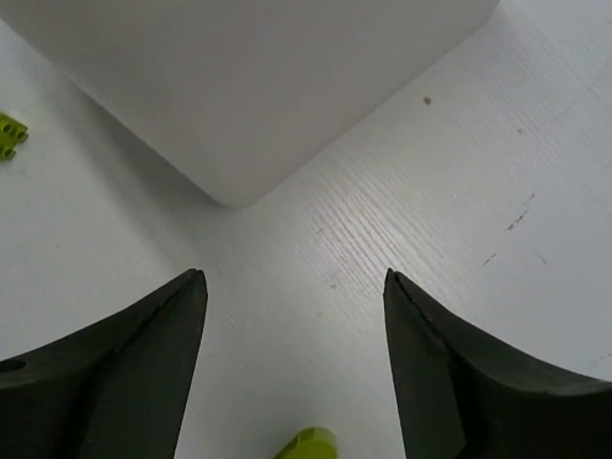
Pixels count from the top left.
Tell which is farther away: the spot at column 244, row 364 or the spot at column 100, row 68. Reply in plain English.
The spot at column 244, row 364.

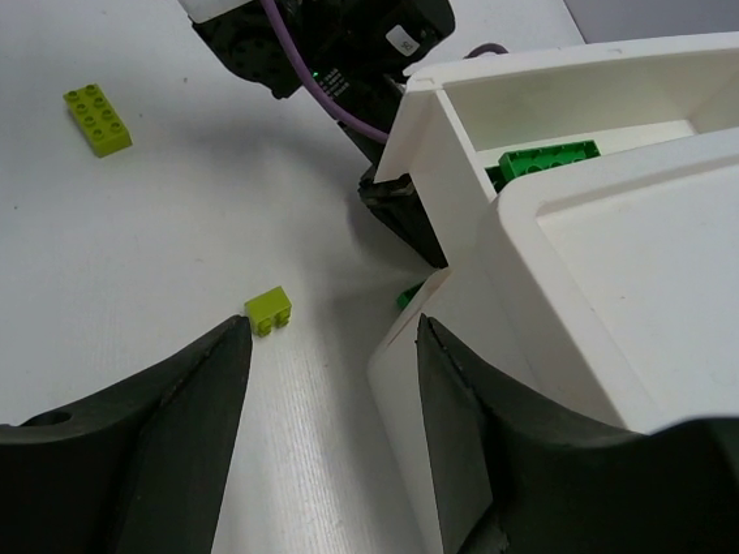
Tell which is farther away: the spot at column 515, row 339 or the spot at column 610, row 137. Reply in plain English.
The spot at column 610, row 137.

